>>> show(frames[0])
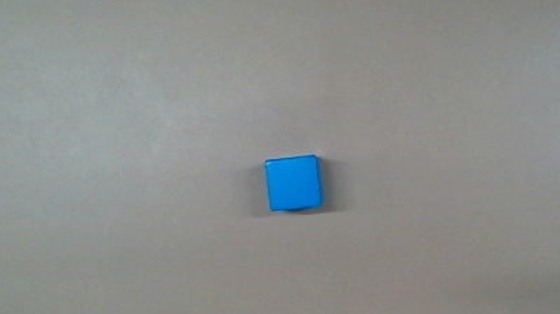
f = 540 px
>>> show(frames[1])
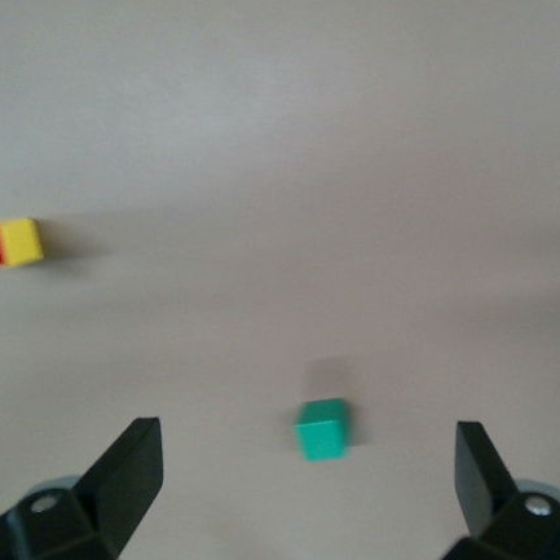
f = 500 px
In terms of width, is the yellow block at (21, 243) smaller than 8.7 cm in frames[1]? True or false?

True.

